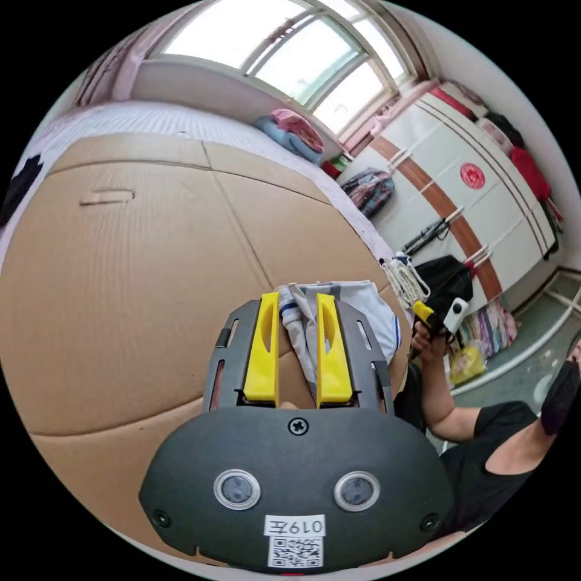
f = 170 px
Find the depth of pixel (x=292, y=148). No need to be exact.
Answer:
1763 mm or so.
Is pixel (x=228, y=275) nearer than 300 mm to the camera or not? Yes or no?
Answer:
no
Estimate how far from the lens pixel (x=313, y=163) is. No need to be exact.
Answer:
Depth: 2114 mm.
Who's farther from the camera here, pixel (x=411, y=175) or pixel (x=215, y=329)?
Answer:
I think pixel (x=411, y=175).
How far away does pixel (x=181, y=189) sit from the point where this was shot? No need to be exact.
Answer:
About 381 mm from the camera.
